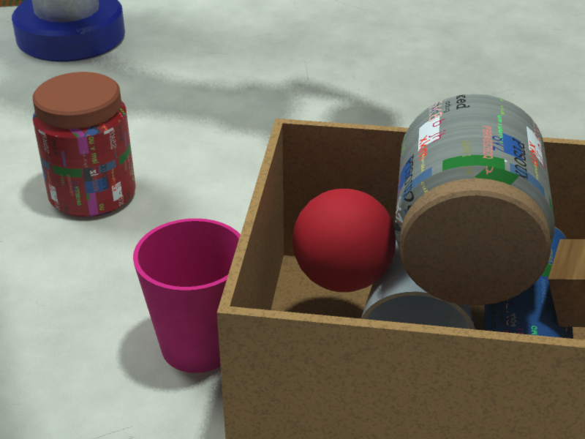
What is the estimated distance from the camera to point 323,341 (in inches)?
19.29

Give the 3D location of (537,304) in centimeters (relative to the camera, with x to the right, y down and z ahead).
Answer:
(14.7, 5.1, 56.0)

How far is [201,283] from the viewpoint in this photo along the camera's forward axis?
639mm

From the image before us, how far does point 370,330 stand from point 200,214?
30.8cm

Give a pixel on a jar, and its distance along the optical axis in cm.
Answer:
(83, 143), 70.8 cm

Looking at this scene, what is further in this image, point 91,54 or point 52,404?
point 91,54

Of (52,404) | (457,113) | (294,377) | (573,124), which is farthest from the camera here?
(573,124)

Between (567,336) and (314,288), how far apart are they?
0.637 ft

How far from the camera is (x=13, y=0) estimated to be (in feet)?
9.27

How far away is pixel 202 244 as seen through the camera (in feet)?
2.05

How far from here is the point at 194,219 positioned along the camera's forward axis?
2.023ft

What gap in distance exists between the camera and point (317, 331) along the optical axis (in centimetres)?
48.6

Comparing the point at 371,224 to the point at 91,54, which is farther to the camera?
the point at 91,54

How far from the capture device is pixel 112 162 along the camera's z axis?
73.1 cm

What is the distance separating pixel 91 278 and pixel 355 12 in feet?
1.70

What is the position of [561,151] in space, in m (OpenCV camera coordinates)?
(0.180, -0.046, 0.624)

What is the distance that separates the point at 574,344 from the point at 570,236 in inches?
8.24

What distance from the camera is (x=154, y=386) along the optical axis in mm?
608
